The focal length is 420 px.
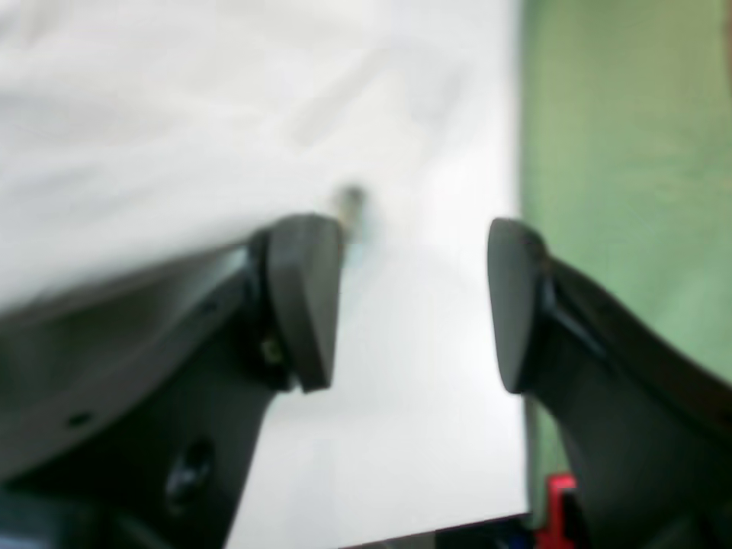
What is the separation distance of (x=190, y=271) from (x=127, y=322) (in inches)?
1.47

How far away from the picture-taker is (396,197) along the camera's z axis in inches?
9.56

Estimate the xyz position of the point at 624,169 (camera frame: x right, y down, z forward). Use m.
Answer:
(0.175, -0.071, 0.265)

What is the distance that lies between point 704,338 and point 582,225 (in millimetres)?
122

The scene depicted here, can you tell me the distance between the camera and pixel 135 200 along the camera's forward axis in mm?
222

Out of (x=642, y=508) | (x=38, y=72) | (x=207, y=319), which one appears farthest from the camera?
(x=38, y=72)

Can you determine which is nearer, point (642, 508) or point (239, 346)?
point (642, 508)

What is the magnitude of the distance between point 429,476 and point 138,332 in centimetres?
17.1

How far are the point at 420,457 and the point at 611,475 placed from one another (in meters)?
0.18

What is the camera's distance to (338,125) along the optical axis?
0.791 ft

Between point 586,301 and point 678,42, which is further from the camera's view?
point 678,42

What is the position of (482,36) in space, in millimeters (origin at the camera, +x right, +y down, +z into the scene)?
(74, -151, 258)

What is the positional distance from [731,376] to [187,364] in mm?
352

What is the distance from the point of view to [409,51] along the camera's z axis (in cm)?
25.1

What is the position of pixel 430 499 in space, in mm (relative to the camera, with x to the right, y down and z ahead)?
(37, 127, 232)

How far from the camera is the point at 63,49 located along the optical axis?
0.22 meters

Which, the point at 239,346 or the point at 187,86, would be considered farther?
the point at 187,86

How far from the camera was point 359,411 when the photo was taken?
231mm

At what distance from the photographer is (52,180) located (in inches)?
8.58

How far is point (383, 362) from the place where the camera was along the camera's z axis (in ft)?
0.77

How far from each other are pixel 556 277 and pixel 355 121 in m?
0.19

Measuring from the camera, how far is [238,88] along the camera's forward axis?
9.22 inches

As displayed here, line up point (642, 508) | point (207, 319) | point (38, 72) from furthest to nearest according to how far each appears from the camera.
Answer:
point (38, 72), point (207, 319), point (642, 508)
